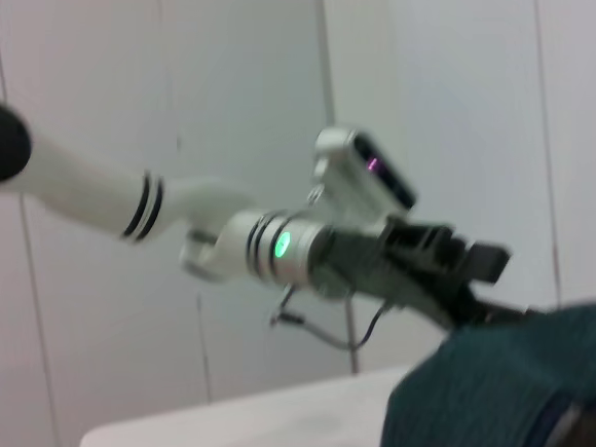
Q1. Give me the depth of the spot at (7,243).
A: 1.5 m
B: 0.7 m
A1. A: 1.5 m

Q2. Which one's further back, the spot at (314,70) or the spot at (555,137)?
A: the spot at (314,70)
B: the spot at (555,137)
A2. A: the spot at (314,70)

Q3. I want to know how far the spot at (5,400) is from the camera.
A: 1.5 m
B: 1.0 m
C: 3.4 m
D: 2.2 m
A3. A: 1.5 m

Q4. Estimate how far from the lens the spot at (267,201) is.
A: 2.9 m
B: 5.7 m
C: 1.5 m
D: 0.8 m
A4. C: 1.5 m

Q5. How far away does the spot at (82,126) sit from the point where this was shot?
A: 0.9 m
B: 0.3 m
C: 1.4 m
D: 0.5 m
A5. C: 1.4 m

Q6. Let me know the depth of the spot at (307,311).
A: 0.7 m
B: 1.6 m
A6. B: 1.6 m

